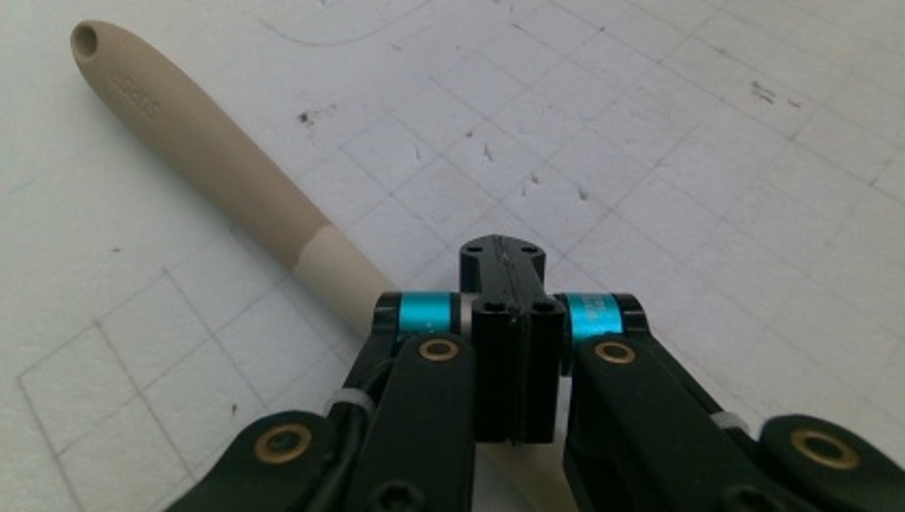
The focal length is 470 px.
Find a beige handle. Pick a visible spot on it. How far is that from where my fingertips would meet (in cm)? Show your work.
Where the fingertips would meet: at (492, 286), depth ≈ 11.4 cm
Beige handle: at (161, 105), depth ≈ 13.1 cm
Forward = object depth - fingertip depth = 13.1 - 11.4 = 1.7 cm
Right of the fingertips ≈ -9.3 cm
Down from the fingertips ≈ -5.0 cm
Straight-line distance = √(forward² + right² + down²) = √(1.7² + (-9.3)² + (-5.0)²) = 10.7 cm
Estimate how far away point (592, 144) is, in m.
0.140
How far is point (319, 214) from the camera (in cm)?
12.3
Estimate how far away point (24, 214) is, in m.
0.133
